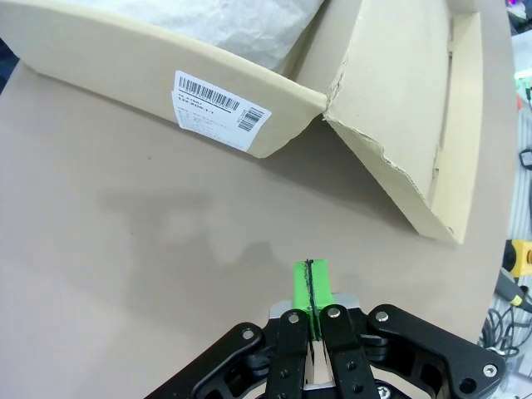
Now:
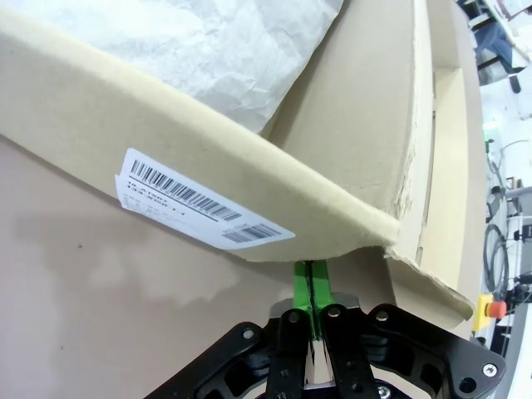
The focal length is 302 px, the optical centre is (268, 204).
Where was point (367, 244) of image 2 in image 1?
[312, 114]
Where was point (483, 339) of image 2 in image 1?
[526, 288]
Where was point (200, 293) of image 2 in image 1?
[237, 190]
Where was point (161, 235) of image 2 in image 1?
[208, 148]
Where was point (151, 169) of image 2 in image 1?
[189, 80]
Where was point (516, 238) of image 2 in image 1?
out of view
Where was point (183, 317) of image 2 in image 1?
[224, 208]
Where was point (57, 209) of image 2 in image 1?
[132, 134]
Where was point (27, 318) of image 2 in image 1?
[107, 213]
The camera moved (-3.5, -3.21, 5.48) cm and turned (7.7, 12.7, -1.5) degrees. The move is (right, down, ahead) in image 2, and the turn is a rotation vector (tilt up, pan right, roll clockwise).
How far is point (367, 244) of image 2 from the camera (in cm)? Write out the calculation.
In image 1: (312, 114)
Lens distortion: small
With the camera's turn undone = (312, 114) rotated by (-7.7, -12.7, 1.5) degrees = (246, 158)
Shift in x = 246 - 367 = -121 px
Pixels from centre = 246 - 268 = -22 px
Depth = (focal length × move right - pixels from centre × move ahead) / shift = (302 × (-3.5) - (-22) × 5.48) / (-121) = (-1057 - (-120.56)) / (-121) = -936.44 / (-121) = 7.7 cm
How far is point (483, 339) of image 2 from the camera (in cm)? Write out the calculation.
In image 1: (526, 288)
Lens distortion: too large to triangulate
Depth ≈ 52.4 cm
